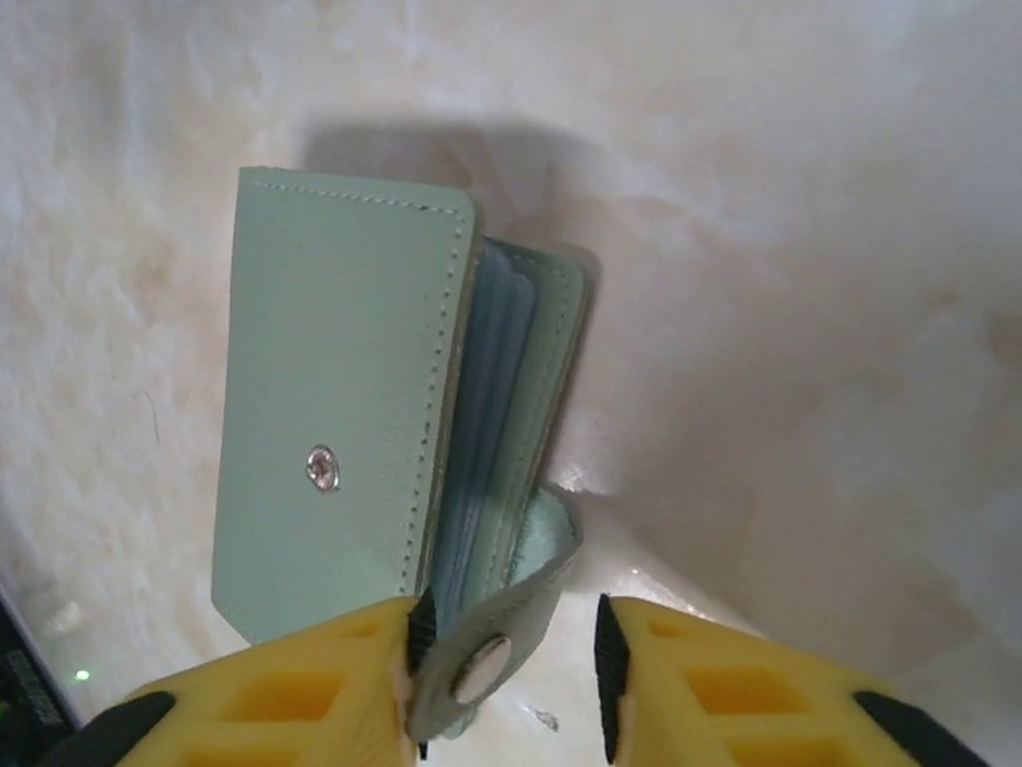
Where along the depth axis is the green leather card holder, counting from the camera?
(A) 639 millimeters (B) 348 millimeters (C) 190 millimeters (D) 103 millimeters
D
